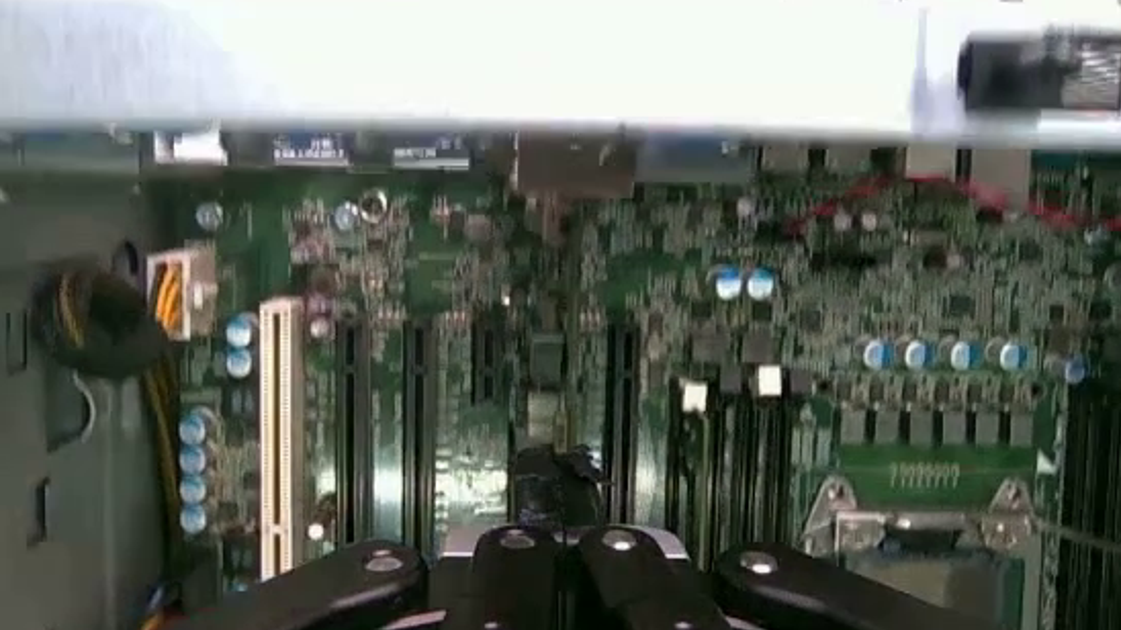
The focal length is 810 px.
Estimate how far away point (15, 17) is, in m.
0.092
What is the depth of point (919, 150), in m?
0.215
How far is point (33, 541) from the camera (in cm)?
18.7
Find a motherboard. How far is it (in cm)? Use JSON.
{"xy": [819, 348], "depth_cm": 24.7}
